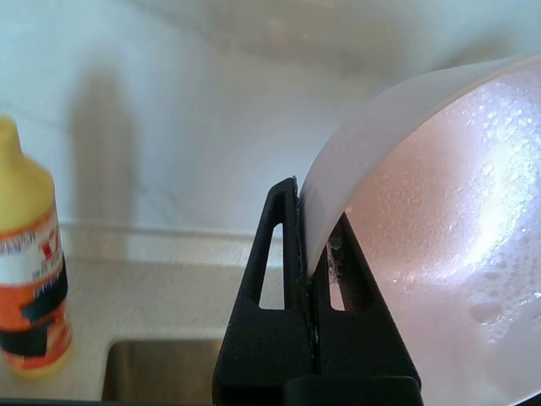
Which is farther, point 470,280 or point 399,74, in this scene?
point 399,74

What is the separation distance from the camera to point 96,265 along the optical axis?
408 mm

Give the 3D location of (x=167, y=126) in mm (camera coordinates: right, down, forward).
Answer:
(-101, -74, 374)

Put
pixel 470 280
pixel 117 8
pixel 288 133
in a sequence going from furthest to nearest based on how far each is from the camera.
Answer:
pixel 288 133
pixel 117 8
pixel 470 280

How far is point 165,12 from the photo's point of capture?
31.0 cm

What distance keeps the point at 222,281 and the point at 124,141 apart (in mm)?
182

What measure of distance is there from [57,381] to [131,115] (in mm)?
241

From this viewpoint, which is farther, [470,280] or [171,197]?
[171,197]

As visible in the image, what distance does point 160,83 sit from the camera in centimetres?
34.7

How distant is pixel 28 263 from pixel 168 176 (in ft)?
0.595

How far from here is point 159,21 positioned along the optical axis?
313 millimetres

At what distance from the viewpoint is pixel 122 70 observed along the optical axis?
33.3 centimetres

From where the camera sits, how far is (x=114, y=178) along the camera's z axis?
39.6 centimetres

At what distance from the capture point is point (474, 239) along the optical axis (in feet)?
0.599

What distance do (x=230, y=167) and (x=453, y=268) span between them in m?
0.275

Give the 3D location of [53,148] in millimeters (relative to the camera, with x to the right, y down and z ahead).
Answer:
(-208, -52, 363)

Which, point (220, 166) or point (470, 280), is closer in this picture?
point (470, 280)

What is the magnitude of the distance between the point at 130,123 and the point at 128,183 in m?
0.070

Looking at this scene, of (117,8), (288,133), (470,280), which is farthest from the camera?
(288,133)

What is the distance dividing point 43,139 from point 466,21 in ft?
1.368

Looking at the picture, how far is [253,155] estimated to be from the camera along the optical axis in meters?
0.416

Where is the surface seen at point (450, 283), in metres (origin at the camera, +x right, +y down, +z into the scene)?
(0.086, 0.039, 0.187)

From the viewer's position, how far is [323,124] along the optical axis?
411 mm
